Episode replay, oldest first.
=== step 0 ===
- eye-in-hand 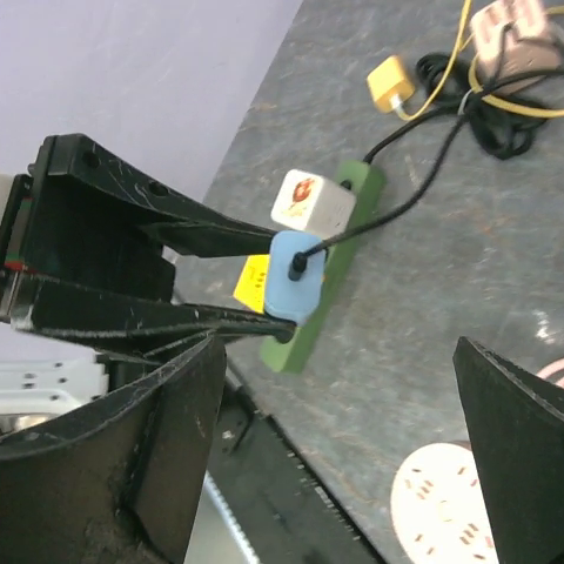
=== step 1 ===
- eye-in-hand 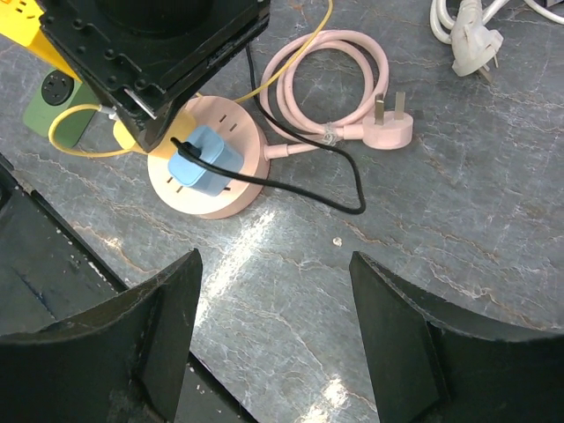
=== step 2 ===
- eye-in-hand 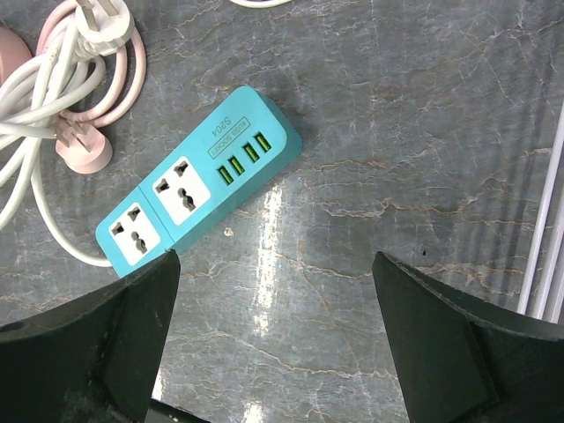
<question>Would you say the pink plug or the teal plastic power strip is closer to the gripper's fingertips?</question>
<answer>the teal plastic power strip</answer>
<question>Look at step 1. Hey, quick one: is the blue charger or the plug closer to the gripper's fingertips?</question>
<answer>the blue charger</answer>
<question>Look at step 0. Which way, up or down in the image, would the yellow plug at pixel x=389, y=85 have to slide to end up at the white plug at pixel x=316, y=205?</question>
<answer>down</answer>
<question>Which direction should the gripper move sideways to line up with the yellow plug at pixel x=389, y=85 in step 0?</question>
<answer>right</answer>
